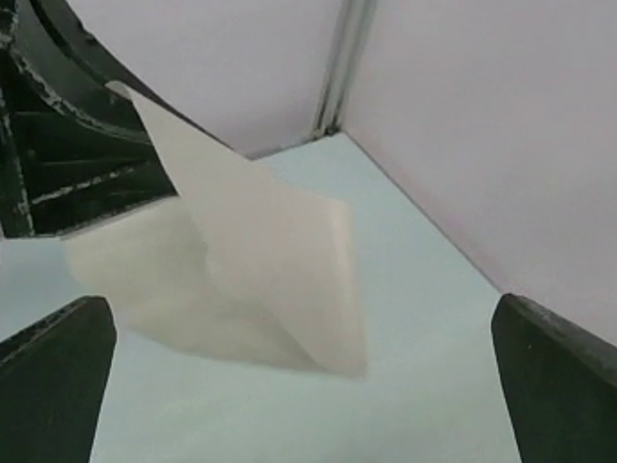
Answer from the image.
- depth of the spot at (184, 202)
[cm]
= 22.8
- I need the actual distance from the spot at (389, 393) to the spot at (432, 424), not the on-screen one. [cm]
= 5.3
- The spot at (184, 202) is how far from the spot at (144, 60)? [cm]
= 62.4
